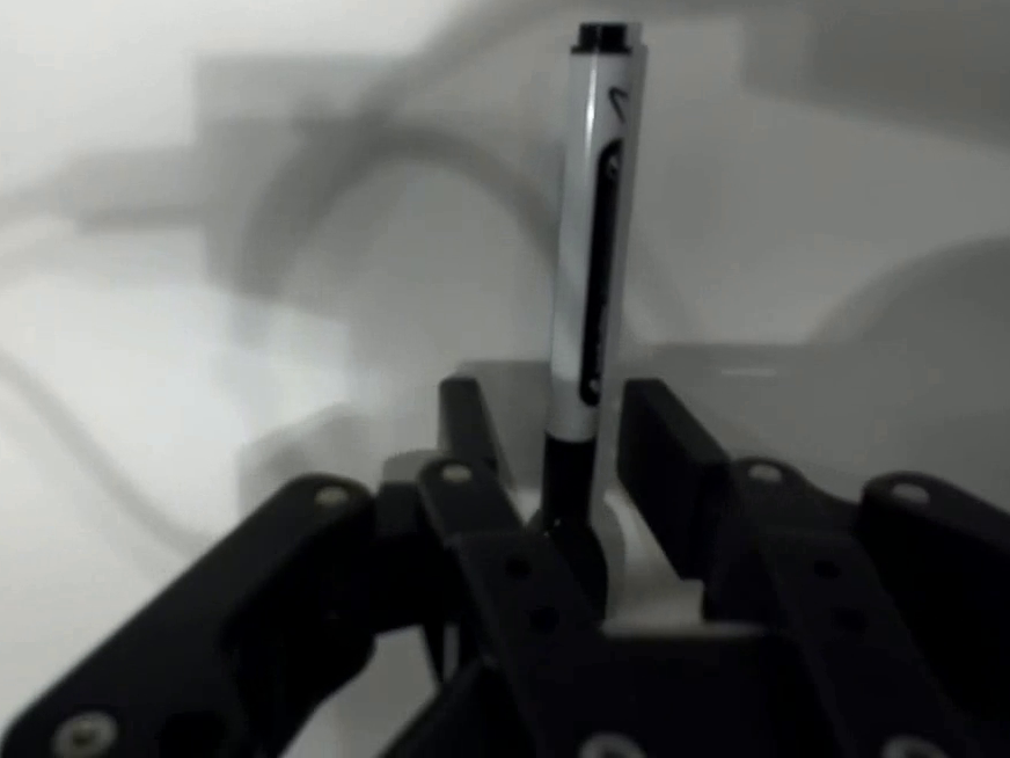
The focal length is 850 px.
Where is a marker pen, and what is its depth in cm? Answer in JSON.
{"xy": [606, 64], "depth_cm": 14.4}
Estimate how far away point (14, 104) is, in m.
0.151
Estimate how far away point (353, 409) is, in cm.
17.1
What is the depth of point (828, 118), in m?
0.154
